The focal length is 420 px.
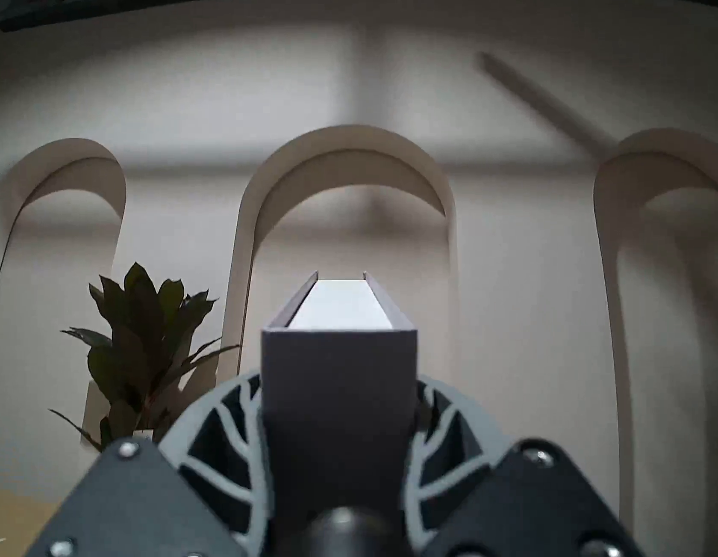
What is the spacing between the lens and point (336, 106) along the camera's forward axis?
1621 mm

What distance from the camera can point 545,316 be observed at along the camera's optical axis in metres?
1.347

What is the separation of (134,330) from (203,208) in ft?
1.856

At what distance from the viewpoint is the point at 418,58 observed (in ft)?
5.438

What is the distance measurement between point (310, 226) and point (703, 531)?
6.241 feet

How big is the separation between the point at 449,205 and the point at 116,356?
122.2 cm

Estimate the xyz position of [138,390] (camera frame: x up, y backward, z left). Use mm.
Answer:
(-350, -1224, 674)

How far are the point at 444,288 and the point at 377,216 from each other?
1.298 ft

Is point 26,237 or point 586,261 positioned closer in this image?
point 586,261

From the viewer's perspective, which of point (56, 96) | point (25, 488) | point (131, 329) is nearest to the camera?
point (131, 329)

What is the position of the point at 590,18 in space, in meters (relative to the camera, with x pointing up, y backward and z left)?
(1.156, -1.662, -1.053)

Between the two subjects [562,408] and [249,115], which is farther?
[249,115]

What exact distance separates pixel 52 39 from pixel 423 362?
8.188 ft

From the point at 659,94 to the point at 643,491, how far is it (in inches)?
60.37

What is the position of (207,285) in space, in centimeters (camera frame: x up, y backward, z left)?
(-2.9, -145.7, 54.0)

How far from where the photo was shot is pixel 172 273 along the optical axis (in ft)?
4.850

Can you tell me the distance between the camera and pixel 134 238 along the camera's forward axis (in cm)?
152.8

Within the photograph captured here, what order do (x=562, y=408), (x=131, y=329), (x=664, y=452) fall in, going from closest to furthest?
(x=131, y=329) < (x=562, y=408) < (x=664, y=452)

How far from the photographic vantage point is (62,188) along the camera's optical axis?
183.5 cm

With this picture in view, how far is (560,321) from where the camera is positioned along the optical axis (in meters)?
1.338

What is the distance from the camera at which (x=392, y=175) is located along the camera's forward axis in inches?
68.00

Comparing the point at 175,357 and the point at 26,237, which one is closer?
the point at 175,357

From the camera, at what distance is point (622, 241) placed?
5.195ft
